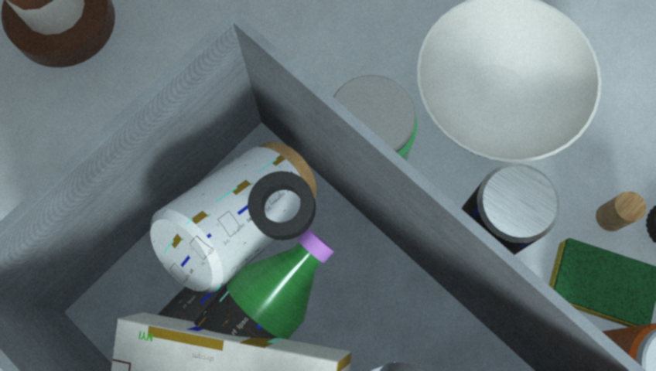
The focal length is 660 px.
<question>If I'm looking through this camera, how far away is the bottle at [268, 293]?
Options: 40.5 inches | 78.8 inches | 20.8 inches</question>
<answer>20.8 inches</answer>
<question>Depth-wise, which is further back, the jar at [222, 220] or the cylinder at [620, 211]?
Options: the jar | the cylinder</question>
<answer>the cylinder</answer>
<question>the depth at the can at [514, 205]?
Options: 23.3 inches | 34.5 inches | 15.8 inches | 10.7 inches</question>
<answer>23.3 inches</answer>
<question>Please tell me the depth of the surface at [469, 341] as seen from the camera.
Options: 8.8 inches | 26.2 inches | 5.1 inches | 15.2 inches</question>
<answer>26.2 inches</answer>
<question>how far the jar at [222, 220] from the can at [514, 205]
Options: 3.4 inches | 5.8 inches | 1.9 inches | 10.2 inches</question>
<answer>10.2 inches</answer>
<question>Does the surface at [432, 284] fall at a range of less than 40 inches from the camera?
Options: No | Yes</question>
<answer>Yes</answer>
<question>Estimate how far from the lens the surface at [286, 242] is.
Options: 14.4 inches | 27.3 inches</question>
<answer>27.3 inches</answer>
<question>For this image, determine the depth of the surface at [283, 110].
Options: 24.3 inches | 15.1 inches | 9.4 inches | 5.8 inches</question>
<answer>24.3 inches</answer>
